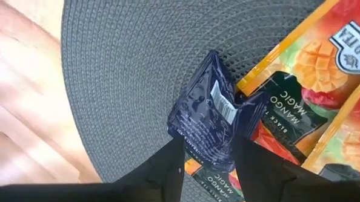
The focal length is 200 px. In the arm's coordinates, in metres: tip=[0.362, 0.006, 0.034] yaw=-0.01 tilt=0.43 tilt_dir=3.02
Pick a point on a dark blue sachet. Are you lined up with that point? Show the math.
Dark blue sachet: at (209, 115)
Spot straight below the gripper: (220, 132)
Offset right in the picture ~ -0.010 m
Offset up in the picture ~ 0.007 m
Picture right, in the arm's axes = (cos(yaw), sin(yaw)) = (cos(-0.01), sin(-0.01)) = (1.000, -0.010)
Picture up, in the arm's axes = (-sin(yaw), cos(yaw)) = (0.010, 1.000)
Move = offset right * picture right + offset up * picture up = -0.010 * (1.000, -0.010) + 0.007 * (0.010, 1.000) = (-0.010, 0.007) m
Goal = tip + move = (0.362, 0.006) + (-0.010, 0.007) = (0.352, 0.013) m
Distance to move = sqrt((-0.010)**2 + 0.007**2) = 0.012 m
Lined up (within 0.02 m)? 0.012 < 0.02, so yes
